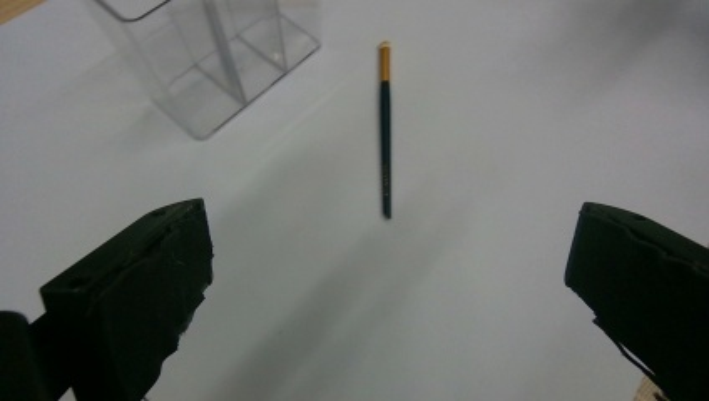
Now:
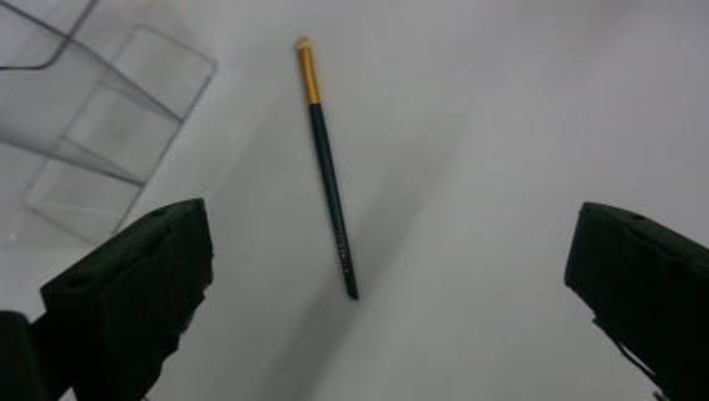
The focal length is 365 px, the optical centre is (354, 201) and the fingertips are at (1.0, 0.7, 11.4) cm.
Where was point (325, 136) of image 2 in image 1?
[388, 104]
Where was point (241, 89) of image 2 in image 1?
[334, 63]
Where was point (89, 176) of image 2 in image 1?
[212, 88]
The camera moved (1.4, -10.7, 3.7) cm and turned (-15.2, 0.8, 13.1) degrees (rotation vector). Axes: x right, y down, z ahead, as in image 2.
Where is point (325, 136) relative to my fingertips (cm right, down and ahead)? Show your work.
In image 1: (388, 104)
Lens distortion: small
Corrected for the turn = (388, 104) rotated by (15.2, -0.8, -13.1) degrees = (349, -15)
Shift in y = -15 - 136 = -151 px
Pixels from centre = -15 - 201 = -216 px
Depth = (focal length * move down - pixels from centre * move ahead) / shift = (365 * (-10.7) - (-216) * 3.7) / (-151) = (-3905.5 - (-799.2)) / (-151) = -3106.3 / (-151) = 20.6 cm
Right of the camera = (x - centre x) * depth / focal length = (325 - 354) * 20.6 / 365 = -1.6 cm
Down from the camera = (y - centre y) * depth / focal length = (136 - 201) * 20.6 / 365 = -3.7 cm
Offset = (right, down, depth) - fingertips = (-1.6, -3.7, 20.6) - (1.0, 0.7, 11.4) = (-2.6, -4.4, 9.2) cm
If I closed now, would that point be between the fingertips? no
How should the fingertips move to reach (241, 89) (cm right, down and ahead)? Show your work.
In image 1: (334, 63)
Lens distortion: small
Corrected for the turn = (334, 63) rotated by (15.2, -0.8, -13.1) degrees = (278, -52)
Shift in y = -52 - 89 = -141 px
Pixels from centre = -52 - 201 = -253 px
Depth = (focal length * move down - pixels from centre * move ahead) / shift = (365 * (-10.7) - (-253) * 3.7) / (-141) = (-3905.5 - (-936.1)) / (-141) = -2969.4 / (-141) = 21.1 cm
Right of the camera = (x - centre x) * depth / focal length = (241 - 354) * 21.1 / 365 = -6.5 cm
Down from the camera = (y - centre y) * depth / focal length = (89 - 201) * 21.1 / 365 = -6.5 cm
Offset = (right, down, depth) - fingertips = (-6.5, -6.5, 21.1) - (1.0, 0.7, 11.4) = (-7.5, -7.2, 9.7) cm
If I closed now, would that point be between the fingertips? no
